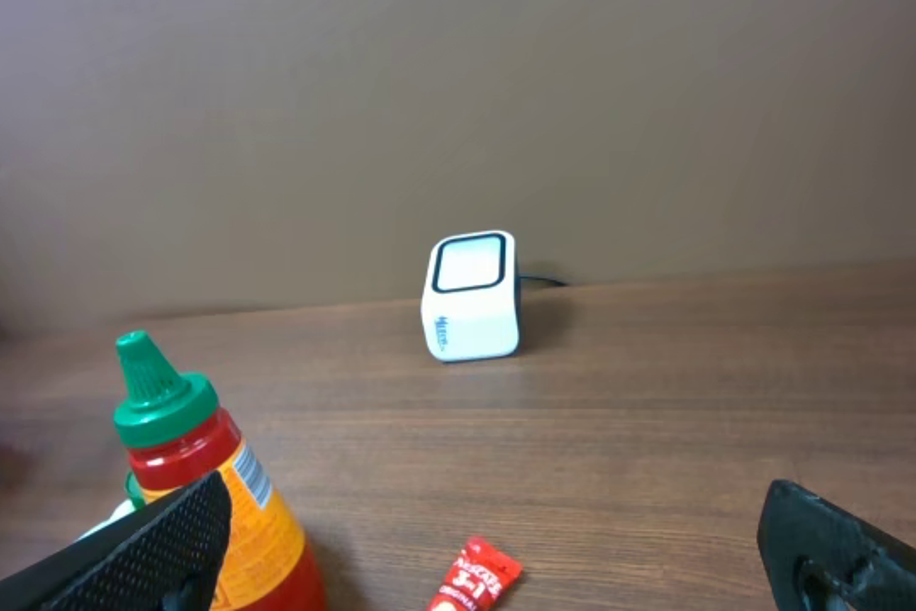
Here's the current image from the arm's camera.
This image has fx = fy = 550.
**How far apart sideways are the gripper tips and the sauce bottle, and in what direction? Use a full sentence.**
For the fingers to line up with the sauce bottle, the hand should shift 10.8 cm left.

**sideways move needed to align with the scanner? Use a full sentence.**
The side-to-side move that centers the gripper on the scanner is 2.6 cm left.

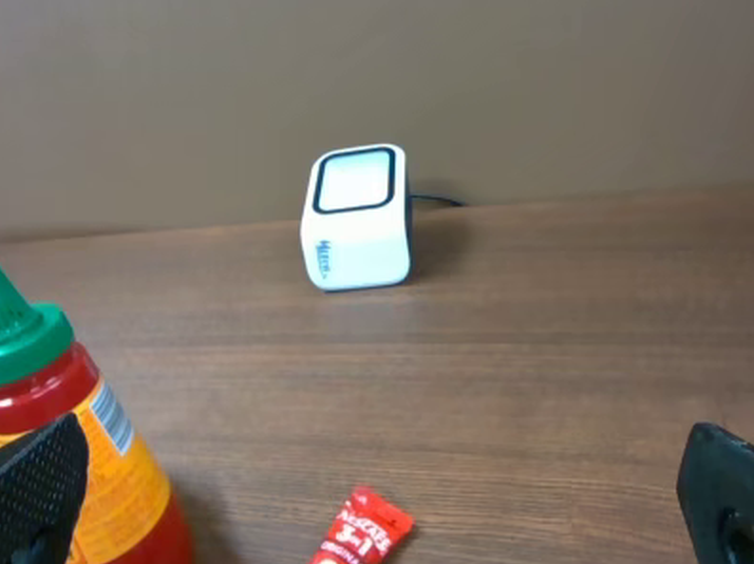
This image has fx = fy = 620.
**How far apart sideways are the gripper tips and the scanner, and in what direction? Use a full sentence.**
For the fingers to line up with the scanner, the hand should shift 2.5 cm left.

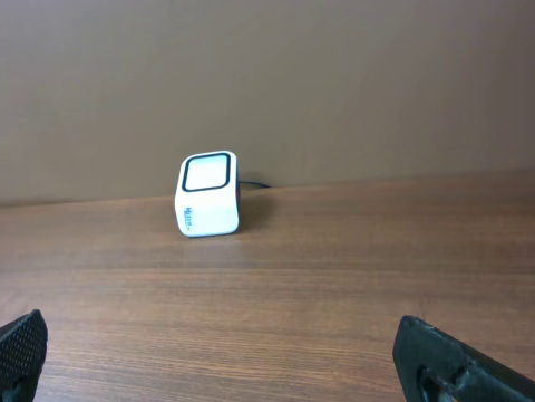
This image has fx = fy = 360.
**How far apart sideways are the gripper tips and the small white box scanner, and in what direction? Use a full sentence.**
For the fingers to line up with the small white box scanner, the hand should shift 2.2 cm left.

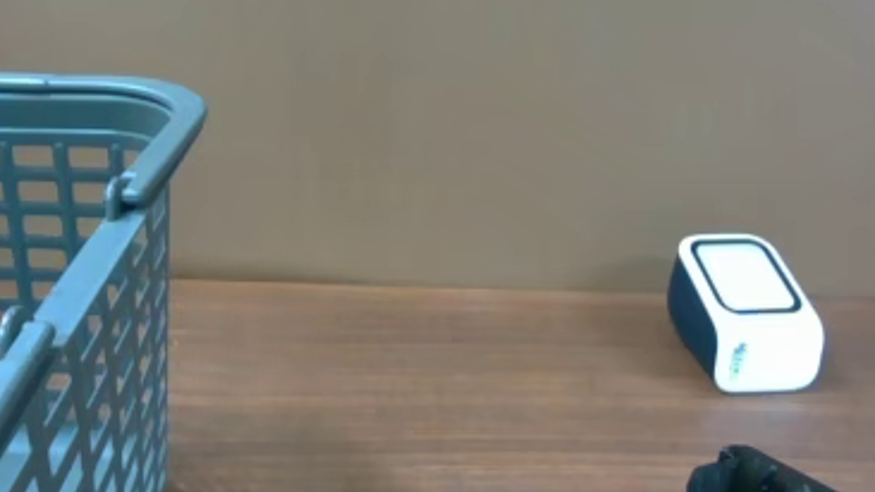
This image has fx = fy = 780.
**How far apart sideways are the gripper tips and the basket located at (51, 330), and in what direction? Use a full sentence.**
For the fingers to line up with the basket, the hand should shift 8.1 cm left.

